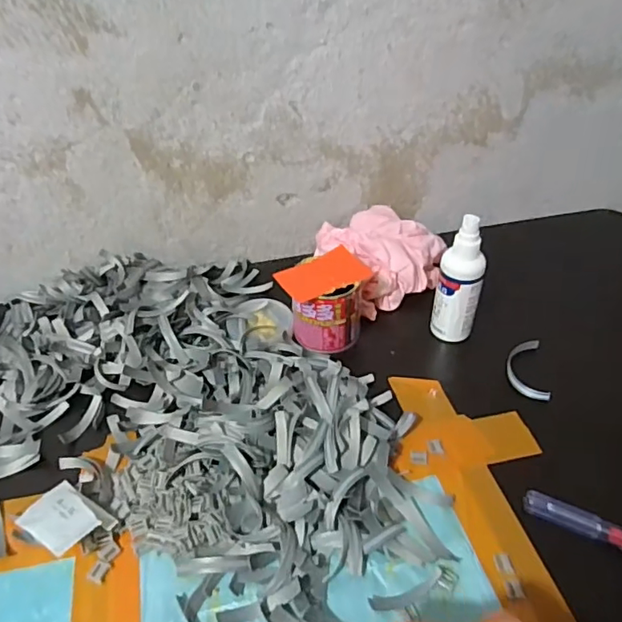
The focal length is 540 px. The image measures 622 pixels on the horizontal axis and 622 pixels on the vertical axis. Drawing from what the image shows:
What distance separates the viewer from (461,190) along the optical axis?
2.134 feet

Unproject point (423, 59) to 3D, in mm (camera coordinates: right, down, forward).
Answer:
(112, -251, 532)

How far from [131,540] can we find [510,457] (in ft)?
0.964

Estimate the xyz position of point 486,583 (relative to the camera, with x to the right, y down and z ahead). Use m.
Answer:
(0.115, 0.177, 0.357)

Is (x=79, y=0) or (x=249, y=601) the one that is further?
(x=79, y=0)

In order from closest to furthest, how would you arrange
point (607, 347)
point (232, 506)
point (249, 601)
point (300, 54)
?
point (249, 601) → point (232, 506) → point (300, 54) → point (607, 347)

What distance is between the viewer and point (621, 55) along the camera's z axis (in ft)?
1.897

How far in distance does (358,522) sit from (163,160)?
0.383 metres

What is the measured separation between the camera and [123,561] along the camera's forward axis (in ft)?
1.220

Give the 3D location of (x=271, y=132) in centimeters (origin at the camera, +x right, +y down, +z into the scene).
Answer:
(-4.0, -18.2, 54.3)

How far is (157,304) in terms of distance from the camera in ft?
1.740

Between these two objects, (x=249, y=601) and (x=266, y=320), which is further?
(x=266, y=320)

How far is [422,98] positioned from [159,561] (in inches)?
19.19

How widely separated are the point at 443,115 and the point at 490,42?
82 mm

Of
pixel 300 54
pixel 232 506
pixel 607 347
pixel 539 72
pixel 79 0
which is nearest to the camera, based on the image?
pixel 232 506

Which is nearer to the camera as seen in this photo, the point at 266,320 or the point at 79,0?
the point at 79,0

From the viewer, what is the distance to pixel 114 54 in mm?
464

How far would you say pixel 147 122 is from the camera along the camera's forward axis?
509 mm

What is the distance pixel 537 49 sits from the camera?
55.6 centimetres

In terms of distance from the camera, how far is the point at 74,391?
48.2 cm

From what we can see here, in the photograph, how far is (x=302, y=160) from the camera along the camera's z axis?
1.870 ft

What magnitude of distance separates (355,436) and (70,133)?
376 millimetres

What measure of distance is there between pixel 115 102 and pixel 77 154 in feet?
0.209
